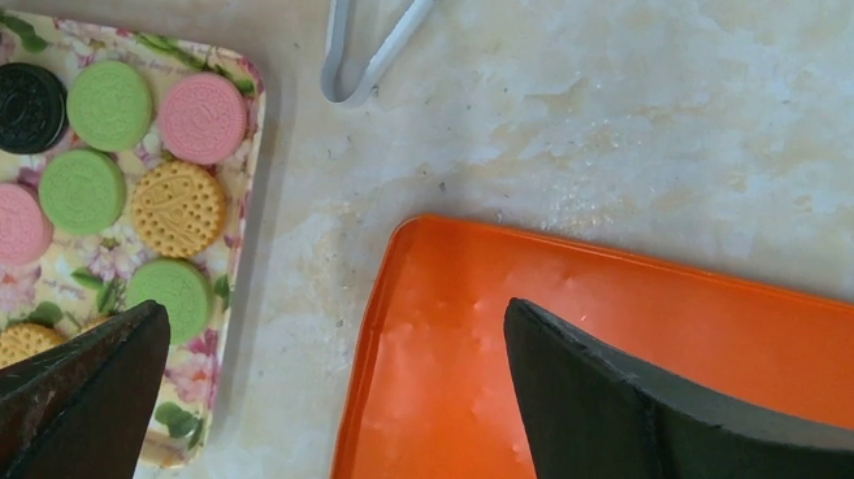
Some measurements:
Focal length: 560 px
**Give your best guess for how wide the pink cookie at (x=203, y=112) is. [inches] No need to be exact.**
2 in.

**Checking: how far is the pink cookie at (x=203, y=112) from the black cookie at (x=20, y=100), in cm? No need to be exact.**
10 cm.

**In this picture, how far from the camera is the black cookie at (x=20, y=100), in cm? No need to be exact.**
28 cm.

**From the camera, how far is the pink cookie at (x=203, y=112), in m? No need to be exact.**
0.27 m.

